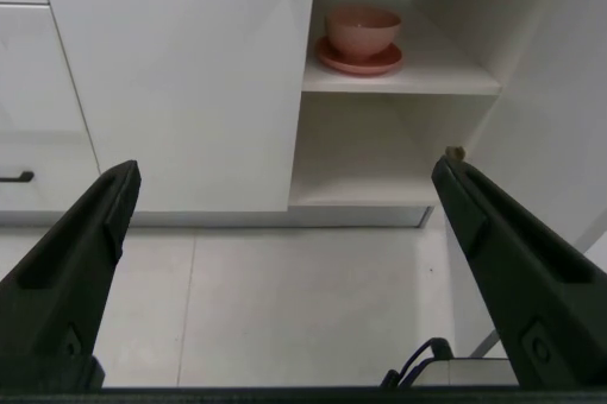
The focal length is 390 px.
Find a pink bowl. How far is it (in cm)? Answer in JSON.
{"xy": [367, 40], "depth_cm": 71.2}
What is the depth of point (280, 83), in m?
0.672
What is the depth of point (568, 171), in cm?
61.0
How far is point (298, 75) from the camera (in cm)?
66.5
